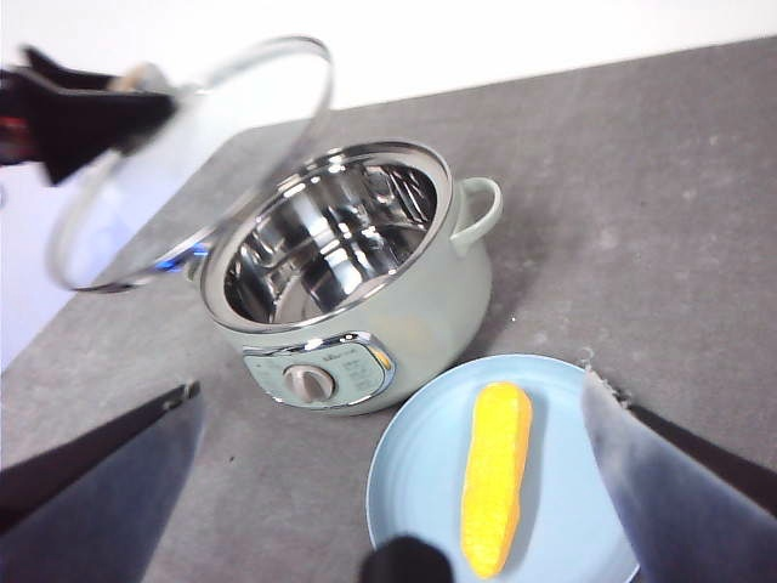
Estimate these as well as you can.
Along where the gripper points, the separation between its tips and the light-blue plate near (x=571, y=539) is 15 cm.
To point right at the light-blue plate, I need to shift 11 cm right and 20 cm down.
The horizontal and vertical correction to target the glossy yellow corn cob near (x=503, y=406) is 8 cm right and 15 cm down.
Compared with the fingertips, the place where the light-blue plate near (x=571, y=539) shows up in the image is lower.
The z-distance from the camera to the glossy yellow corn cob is 39 cm.
